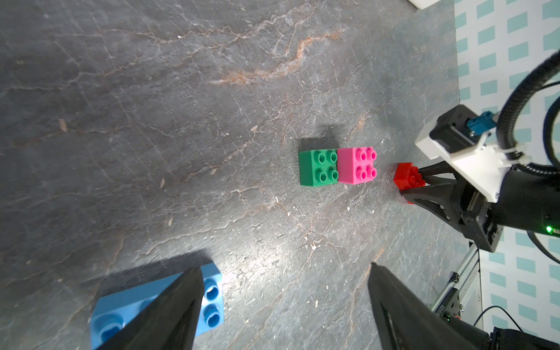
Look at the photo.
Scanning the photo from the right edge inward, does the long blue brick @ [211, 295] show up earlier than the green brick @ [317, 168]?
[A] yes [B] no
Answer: [B]
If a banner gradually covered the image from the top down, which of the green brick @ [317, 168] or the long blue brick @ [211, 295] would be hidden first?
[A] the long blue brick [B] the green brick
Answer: [B]
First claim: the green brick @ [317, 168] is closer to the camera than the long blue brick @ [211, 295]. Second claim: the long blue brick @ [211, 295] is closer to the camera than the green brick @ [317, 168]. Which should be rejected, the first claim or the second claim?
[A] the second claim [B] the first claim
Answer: [B]
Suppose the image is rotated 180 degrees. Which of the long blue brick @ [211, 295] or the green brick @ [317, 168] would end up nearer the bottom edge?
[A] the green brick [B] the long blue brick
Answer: [A]
